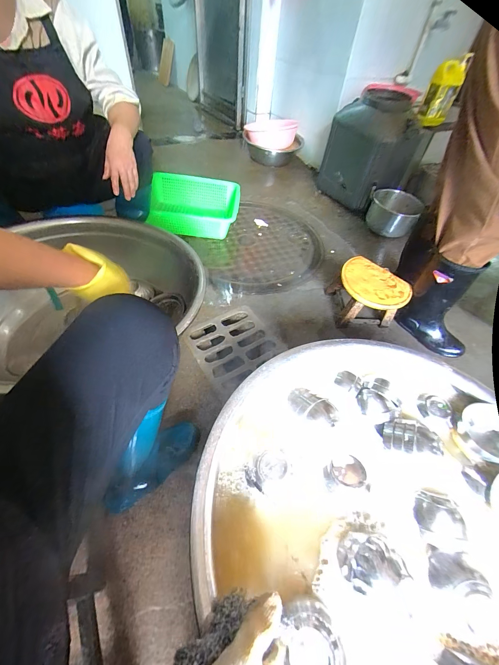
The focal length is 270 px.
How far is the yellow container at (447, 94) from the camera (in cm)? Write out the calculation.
Edge pixels: (467, 53), (433, 127)
Actual size ≈ 39.0 cm
Apparent size = sqrt((467 - 433)^2 + (127 - 53)^2) = 81 px
Distance = focal length * actual size / apparent size = 270 * 39.0 / 81 = 130.0 cm
